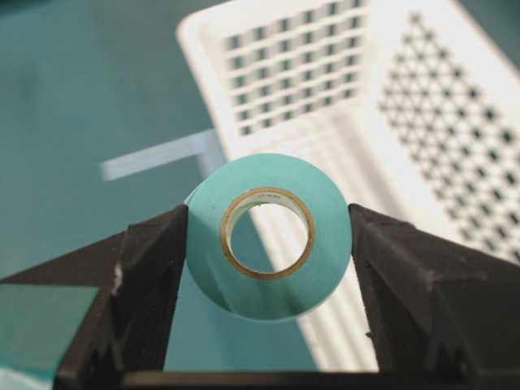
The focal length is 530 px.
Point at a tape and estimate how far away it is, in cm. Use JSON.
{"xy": [257, 179], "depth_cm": 16.7}
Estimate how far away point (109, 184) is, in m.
0.384
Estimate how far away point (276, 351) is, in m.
0.319
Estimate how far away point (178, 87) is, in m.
0.425
